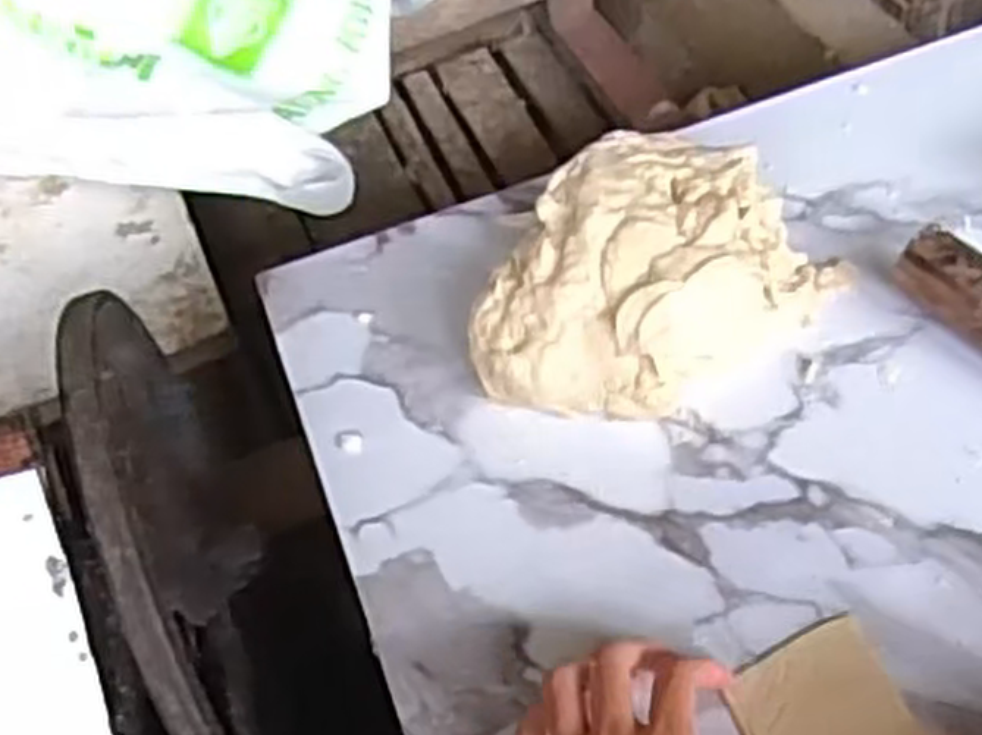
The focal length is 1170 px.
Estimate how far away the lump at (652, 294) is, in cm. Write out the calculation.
Edge pixels: (487, 283), (840, 280)
Actual size ~ 17.0 cm
Size in pixels = sqrt((840 - 487)**2 + (283 - 280)**2) = 353 px
Depth = focal length * actual size / size in pixels = 1170 * 17.0 / 353 = 56.3 cm
